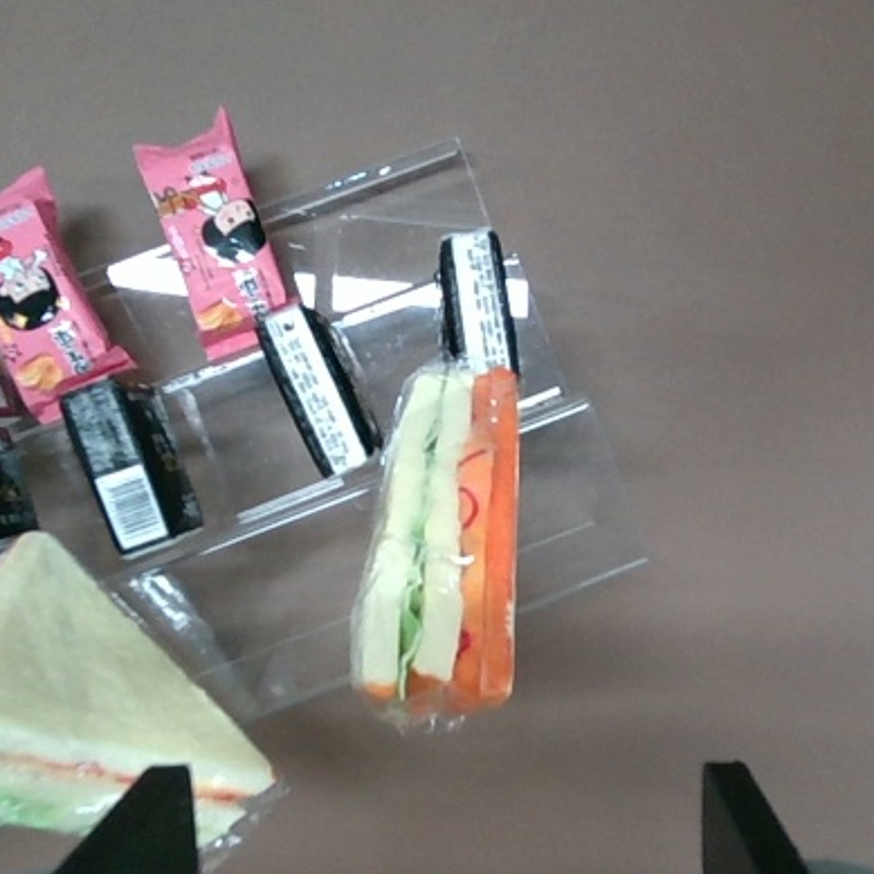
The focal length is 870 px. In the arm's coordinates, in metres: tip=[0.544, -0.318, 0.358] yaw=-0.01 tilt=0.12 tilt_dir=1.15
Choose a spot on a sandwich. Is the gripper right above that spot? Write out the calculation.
Sandwich: at (434, 621)
Where the gripper would land: (464, 634)
Gap right in the picture ≈ -0.010 m
Gap up in the picture ≈ 0.004 m
Picture right, in the arm's axes = (cos(yaw), sin(yaw)) = (cos(-0.01), sin(-0.01)) = (1.000, -0.010)
Picture up, in the arm's axes = (-sin(yaw), cos(yaw)) = (0.010, 1.000)
Move = gap right · picture right + gap up · picture up = -0.010 · (1.000, -0.010) + 0.004 · (0.010, 1.000) = (-0.010, 0.004) m
Target = tip + move = (0.544, -0.318) + (-0.010, 0.004) = (0.534, -0.314) m
Distance to move = √((-0.010)² + 0.004²) = 0.011 m
Lined up (within 0.02 m)? 0.011 < 0.02, so yes
